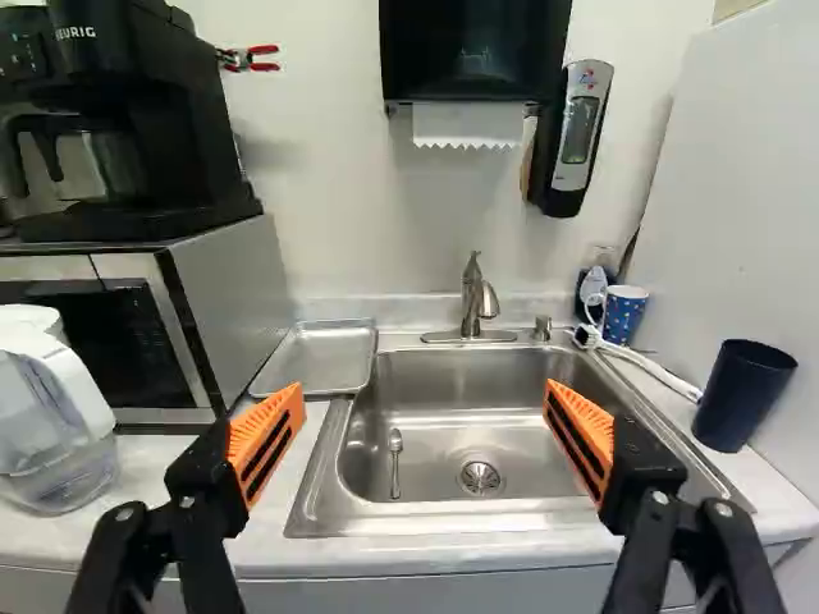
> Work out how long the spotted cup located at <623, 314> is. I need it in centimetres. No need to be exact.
15 cm
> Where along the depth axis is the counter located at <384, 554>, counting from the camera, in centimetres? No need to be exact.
37 cm
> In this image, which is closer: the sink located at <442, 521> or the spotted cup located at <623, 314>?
The sink
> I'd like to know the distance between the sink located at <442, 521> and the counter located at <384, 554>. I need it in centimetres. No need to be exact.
8 cm
